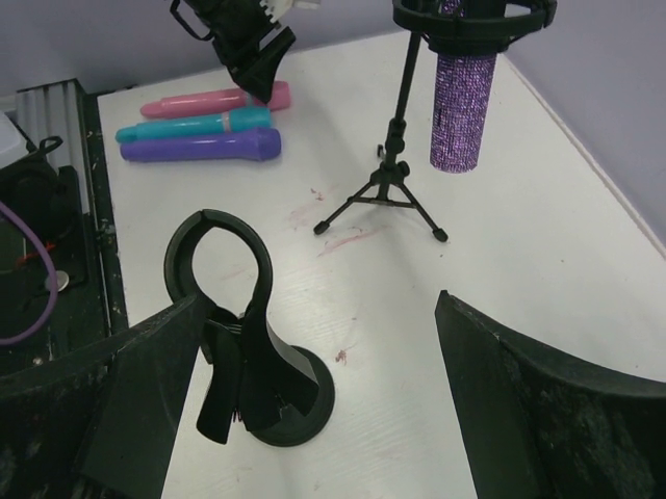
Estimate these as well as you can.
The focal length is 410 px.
(1) Is the point at x=521, y=99 in front of the point at x=373, y=387, as seen from the camera?
Solution: No
(2) i need the depth for the point at x=598, y=281
Solution: ~0.546 metres
(3) What's the distance between the point at x=121, y=447 and the point at x=624, y=159?
Solution: ~0.724 metres
(4) what depth is the point at x=121, y=447 at
Solution: ~0.092 metres
